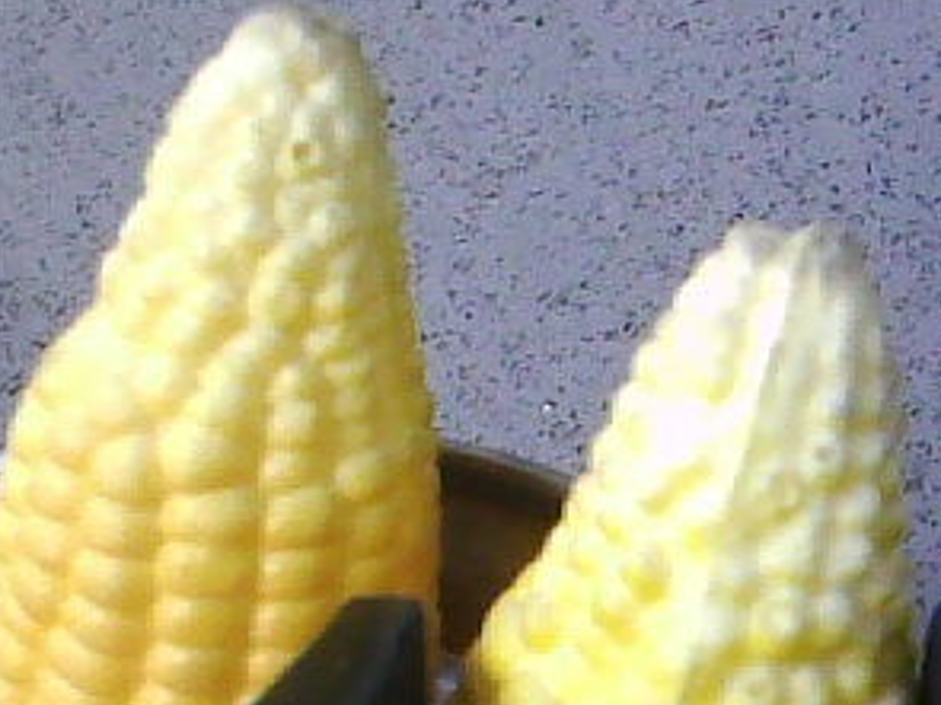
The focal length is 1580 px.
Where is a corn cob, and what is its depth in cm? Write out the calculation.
Position in the image: (218, 460)
Endpoints: (5, 460), (438, 540)
Apparent span = sqrt((438 - 5)**2 + (540 - 460)**2) = 440 px
True span ~ 3.9 cm
Depth = focal length * true span / apparent span = 1580 * 3.9 / 440 = 14.0 cm
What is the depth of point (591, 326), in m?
0.346
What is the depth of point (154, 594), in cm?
13.6
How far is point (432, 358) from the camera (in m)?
0.353
